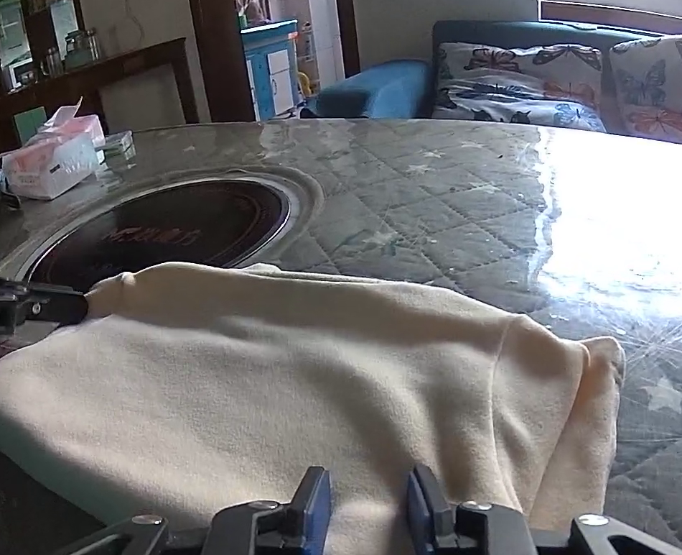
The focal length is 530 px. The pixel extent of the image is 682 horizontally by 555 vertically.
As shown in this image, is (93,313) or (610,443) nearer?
(610,443)

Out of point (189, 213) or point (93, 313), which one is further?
point (189, 213)

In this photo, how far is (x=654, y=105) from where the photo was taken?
5.168 feet

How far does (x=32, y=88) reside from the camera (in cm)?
224.3

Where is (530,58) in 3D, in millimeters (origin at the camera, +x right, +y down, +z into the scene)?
(660, -808, 1731)

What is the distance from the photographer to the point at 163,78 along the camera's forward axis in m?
2.610

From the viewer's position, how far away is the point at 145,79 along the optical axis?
2600 millimetres

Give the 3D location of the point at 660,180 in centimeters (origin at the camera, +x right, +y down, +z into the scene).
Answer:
(28.2, -9.6, 41.4)

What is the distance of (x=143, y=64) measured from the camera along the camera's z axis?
2.408 meters

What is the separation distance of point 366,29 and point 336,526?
2332 millimetres

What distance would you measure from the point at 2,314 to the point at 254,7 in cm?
421.9

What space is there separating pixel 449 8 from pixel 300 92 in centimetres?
218.4

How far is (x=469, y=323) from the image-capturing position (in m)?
0.216

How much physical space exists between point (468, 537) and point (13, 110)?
310.1 centimetres

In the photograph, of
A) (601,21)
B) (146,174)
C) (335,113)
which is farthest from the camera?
(601,21)

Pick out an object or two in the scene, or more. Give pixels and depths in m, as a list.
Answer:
- cream garment (253, 389): 0.187 m

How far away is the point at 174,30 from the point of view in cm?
251.7

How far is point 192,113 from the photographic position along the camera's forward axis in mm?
2716
